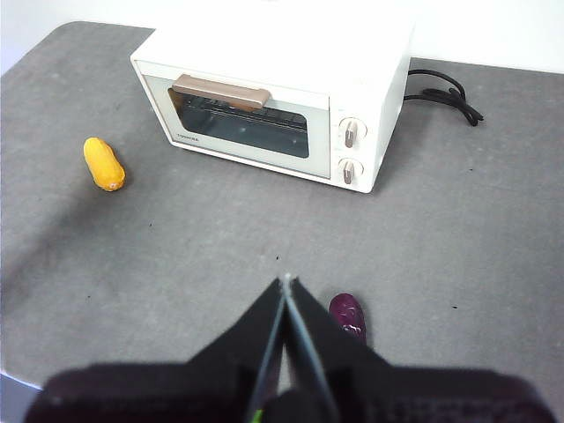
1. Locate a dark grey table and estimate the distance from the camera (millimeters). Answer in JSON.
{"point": [175, 247], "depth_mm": 609}
